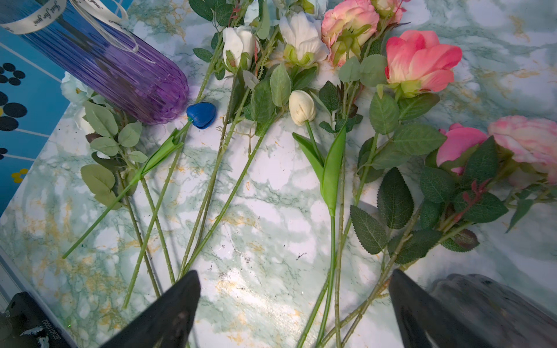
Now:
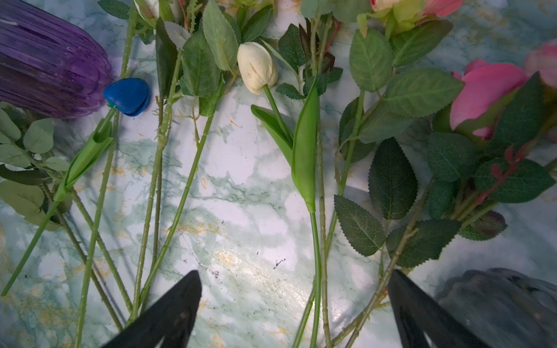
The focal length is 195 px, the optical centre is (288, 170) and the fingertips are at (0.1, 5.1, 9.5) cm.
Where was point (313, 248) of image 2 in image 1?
[330, 244]
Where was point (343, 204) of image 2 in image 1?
[357, 212]
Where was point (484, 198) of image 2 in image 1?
[460, 218]
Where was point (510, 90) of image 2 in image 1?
[474, 145]
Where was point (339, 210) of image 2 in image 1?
[353, 217]
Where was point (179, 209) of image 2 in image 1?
[227, 203]
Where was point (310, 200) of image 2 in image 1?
[332, 206]
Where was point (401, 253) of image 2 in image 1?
[398, 253]
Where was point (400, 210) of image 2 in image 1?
[400, 222]
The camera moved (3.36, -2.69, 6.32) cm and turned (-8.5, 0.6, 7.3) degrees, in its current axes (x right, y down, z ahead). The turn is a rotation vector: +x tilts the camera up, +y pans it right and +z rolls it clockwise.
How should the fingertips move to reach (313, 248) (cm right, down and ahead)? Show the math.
Same point in image 1: (330, 244)
Lens distortion: small
Corrected for the turn = (330, 244) rotated by (8.5, -0.6, -7.3) degrees = (333, 207)
Shift in y = 207 - 248 = -41 px
Pixels from centre = 207 - 170 = 37 px
Depth = (focal length * move down - pixels from centre * move ahead) / shift = (195 * (-2.69) - 37 * 6.32) / (-41) = (-524.55 - 233.84) / (-41) = -758.39 / (-41) = 18.5 cm
Right of the camera: about 2.3 cm
Down from the camera: about 6.9 cm
From the fingertips = (right, down, depth) - fingertips = (2.3, 6.9, 18.5) - (0.1, 5.1, 9.5) = (2.2, 1.8, 9.0) cm
Between the fingers? no
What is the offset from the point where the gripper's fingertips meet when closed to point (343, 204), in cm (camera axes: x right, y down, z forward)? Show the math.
Same point in image 1: (357, 212)
Lens distortion: small
Corrected for the turn = (357, 212) rotated by (8.5, -0.6, -7.3) degrees = (356, 174)
Shift in y = 174 - 204 = -30 px
Pixels from centre = 174 - 170 = 4 px
Depth = (focal length * move down - pixels from centre * move ahead) / shift = (195 * (-2.69) - 4 * 6.32) / (-30) = (-524.55 - 25.28) / (-30) = -549.83 / (-30) = 18.3 cm
Right of the camera: about 5.1 cm
Down from the camera: about 3.0 cm
From the fingertips = (right, down, depth) - fingertips = (5.1, 3.0, 18.3) - (0.1, 5.1, 9.5) = (5.0, -2.1, 8.8) cm
Between the fingers? no
